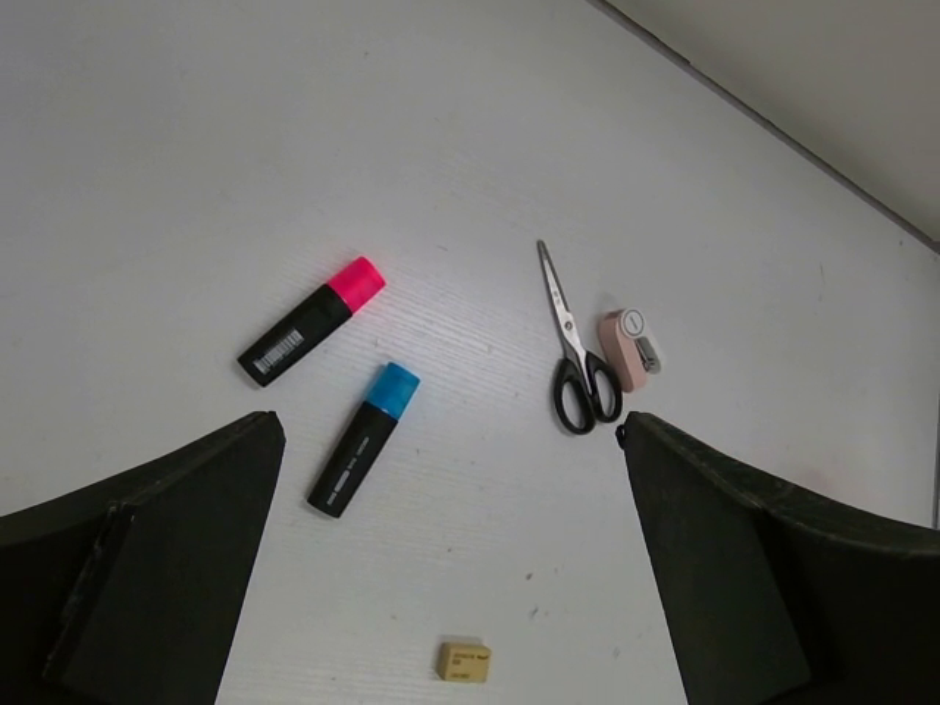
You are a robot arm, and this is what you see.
Input: whats the distance gripper tips -> the blue-black marker at column 379, row 411
Give it in inches.
Output: 9.0 inches
Input: The gripper needs to line up with the pink-black marker at column 347, row 293; what side-to-side move does that take? Give it in inches.
Output: left: 2.9 inches
Input: How far away is the tan eraser at column 461, row 661 from the hand's fingertips? Give it in inches.
Output: 11.9 inches
